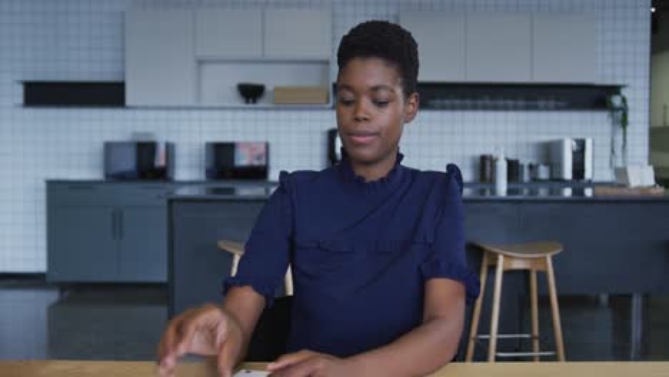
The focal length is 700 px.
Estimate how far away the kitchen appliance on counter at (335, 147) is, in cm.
613.9
